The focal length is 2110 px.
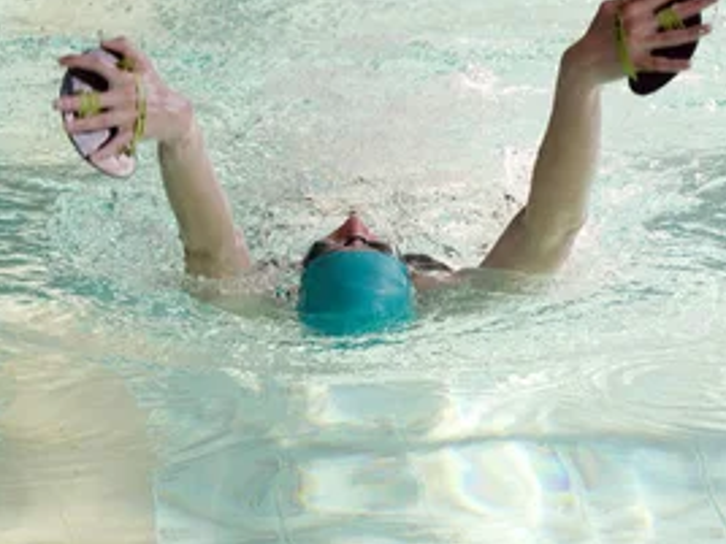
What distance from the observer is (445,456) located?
2.67 meters

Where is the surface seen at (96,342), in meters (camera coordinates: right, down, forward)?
(-0.38, 0.10, 3.03)

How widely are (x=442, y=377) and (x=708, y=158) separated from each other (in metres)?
1.17

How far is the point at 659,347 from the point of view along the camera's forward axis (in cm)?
300

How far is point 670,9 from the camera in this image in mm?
2773

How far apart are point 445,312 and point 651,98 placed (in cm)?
128

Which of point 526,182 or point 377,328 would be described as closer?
point 377,328

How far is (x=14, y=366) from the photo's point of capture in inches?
116

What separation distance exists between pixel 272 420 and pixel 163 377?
0.68ft

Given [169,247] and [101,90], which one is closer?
[101,90]

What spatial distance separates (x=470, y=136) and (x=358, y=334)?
3.87 ft

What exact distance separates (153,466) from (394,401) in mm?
357

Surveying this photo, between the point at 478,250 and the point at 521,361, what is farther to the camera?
the point at 478,250

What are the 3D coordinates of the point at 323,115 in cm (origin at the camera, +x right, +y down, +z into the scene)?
(-8, -31, 417)

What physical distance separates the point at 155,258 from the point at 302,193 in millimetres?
496

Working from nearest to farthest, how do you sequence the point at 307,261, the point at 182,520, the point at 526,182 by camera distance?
the point at 182,520 → the point at 307,261 → the point at 526,182

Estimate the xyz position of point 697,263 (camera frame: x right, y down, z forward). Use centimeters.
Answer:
(53, -1, 336)

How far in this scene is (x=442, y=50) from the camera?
14.9 ft

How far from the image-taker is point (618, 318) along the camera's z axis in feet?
10.2

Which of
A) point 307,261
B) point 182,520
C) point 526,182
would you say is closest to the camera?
point 182,520

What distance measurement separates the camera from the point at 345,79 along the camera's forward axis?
14.4 ft

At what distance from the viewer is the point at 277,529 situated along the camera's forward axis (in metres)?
2.49

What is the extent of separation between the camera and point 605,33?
112 inches
